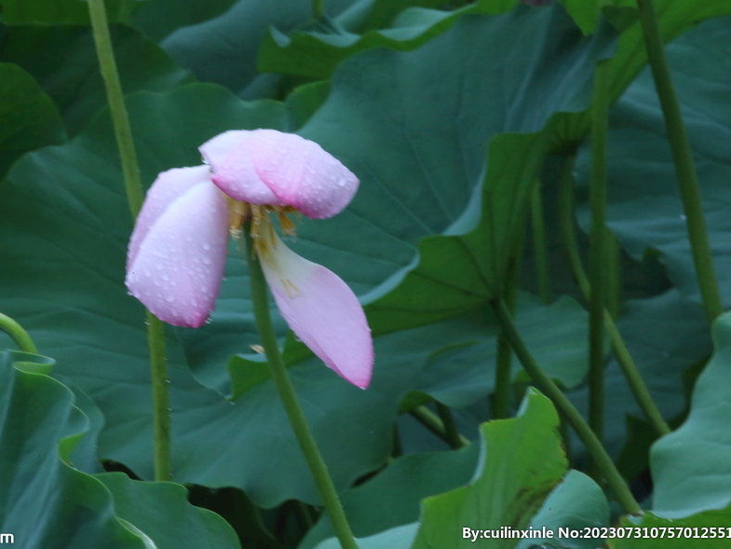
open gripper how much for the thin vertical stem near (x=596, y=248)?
13 mm
